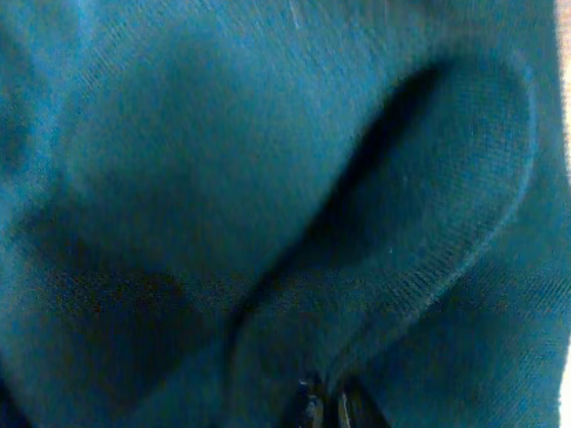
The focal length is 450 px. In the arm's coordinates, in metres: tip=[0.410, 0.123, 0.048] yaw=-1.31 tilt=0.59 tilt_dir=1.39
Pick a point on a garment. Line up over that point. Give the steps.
Garment: at (270, 208)
Going straight down, the gripper lands at: (391, 344)
Error right in the image ~ -0.032 m
Error up in the image ~ 0.034 m
Image right, in the arm's axes = (cos(yaw), sin(yaw)) = (cos(-1.31), sin(-1.31)) = (0.258, -0.966)
Image up, in the arm's axes = (-sin(yaw), cos(yaw)) = (0.966, 0.258)
Move = error right * image right + error up * image up = -0.032 * (0.258, -0.966) + 0.034 * (0.966, 0.258) = (0.025, 0.040) m
Target = tip + move = (0.410, 0.123) + (0.025, 0.040) = (0.435, 0.163) m
Length of the move = sqrt(0.025**2 + 0.040**2) = 0.047 m
Lined up already (within 0.02 m)? 0.047 >= 0.02, so no
